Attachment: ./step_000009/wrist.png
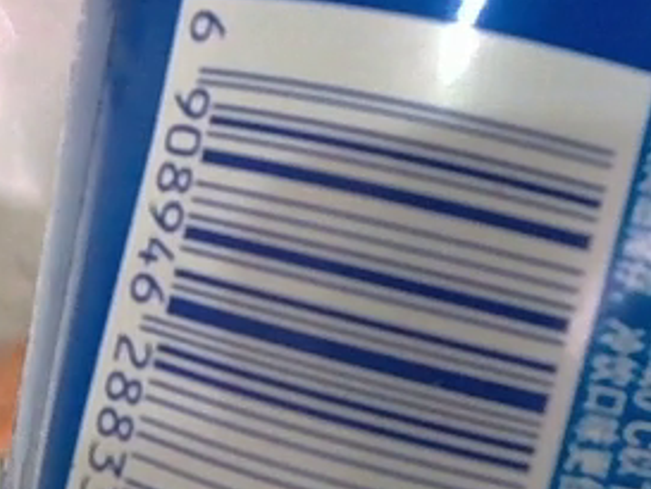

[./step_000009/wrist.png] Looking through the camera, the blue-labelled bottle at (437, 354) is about 51 millimetres away.
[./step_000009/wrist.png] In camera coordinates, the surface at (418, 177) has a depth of 51 millimetres.
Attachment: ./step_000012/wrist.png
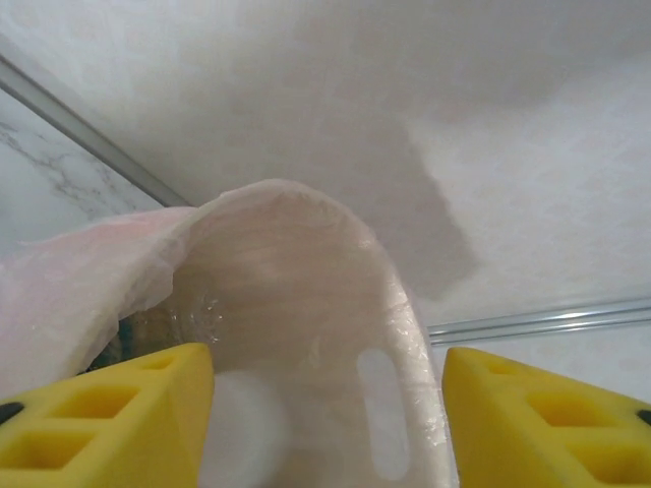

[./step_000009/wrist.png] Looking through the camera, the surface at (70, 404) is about 59 millimetres away.
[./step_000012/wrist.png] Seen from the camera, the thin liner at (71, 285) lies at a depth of 98 millimetres.
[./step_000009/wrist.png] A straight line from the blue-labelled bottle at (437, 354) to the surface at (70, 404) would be 24 millimetres long.
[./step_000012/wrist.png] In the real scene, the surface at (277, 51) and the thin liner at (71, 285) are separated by 299 millimetres, point to point.
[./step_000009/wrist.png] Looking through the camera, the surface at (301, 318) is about 52 millimetres away.
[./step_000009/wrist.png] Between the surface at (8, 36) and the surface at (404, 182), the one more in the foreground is the surface at (404, 182).
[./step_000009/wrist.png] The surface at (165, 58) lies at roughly 58 millimetres from the camera.
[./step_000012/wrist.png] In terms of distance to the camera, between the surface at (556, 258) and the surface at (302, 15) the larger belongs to the surface at (556, 258).
